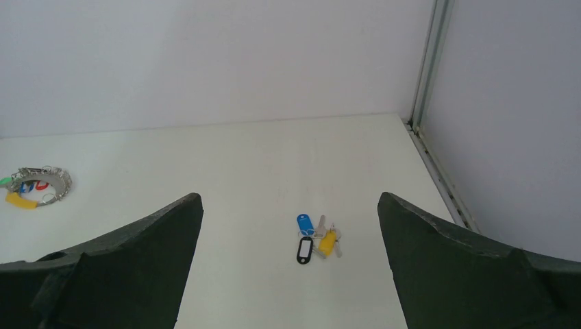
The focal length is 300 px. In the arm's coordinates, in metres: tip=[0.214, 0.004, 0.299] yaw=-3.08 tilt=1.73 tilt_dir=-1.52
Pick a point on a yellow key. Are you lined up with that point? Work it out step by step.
Yellow key: pixel (327, 241)
Spot straight below the gripper: below the image
Gap right in the image ≈ 0.035 m
Gap up in the image ≈ 0.173 m
Image right, in the arm's axes = (cos(yaw), sin(yaw)) = (cos(-3.08), sin(-3.08)) = (-0.998, -0.062)
Image up, in the arm's axes = (-sin(yaw), cos(yaw)) = (0.062, -0.998)
Move = gap right × image right + gap up × image up = 0.035 × (-0.998, -0.062) + 0.173 × (0.062, -0.998) = (-0.024, -0.175) m
New position = tip + move = (0.214, 0.004) + (-0.024, -0.175) = (0.190, -0.171) m
Distance to move = √((-0.024)² + (-0.175)²) = 0.177 m
Lined up (within 0.02 m)? 0.177 ≥ 0.02, so no
